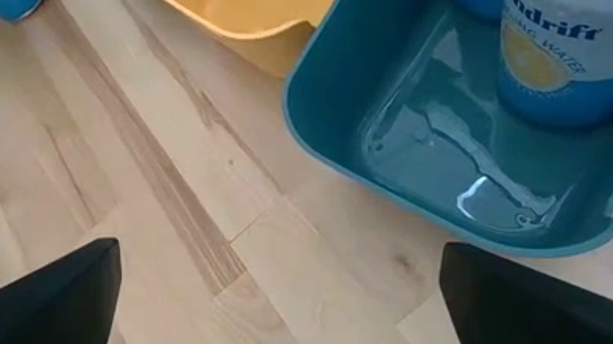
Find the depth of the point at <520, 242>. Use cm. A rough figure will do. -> 26
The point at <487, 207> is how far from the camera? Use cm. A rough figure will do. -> 27
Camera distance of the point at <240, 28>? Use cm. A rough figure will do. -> 36
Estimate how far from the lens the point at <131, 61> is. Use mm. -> 383
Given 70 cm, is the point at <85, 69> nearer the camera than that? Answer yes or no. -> Yes.
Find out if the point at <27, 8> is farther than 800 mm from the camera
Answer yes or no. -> No.
